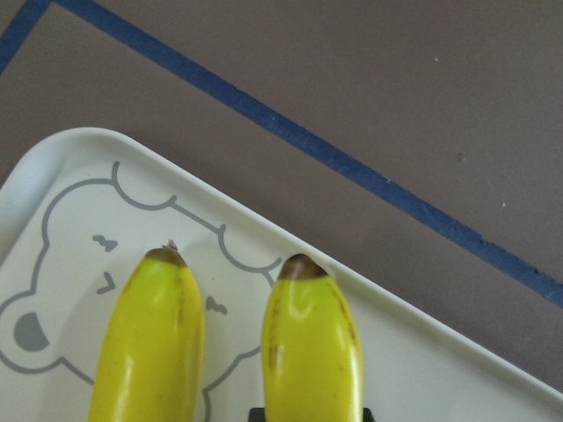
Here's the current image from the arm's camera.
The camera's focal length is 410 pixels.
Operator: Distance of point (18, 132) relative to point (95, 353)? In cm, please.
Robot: It comes to 10.4 centimetres.
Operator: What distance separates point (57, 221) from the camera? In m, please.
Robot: The depth is 0.179 metres.
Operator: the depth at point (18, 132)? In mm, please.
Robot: About 182 millimetres.
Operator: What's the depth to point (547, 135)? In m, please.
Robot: 0.199 metres from the camera.
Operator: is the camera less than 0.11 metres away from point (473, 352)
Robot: no
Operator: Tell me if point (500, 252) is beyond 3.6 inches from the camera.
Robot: yes
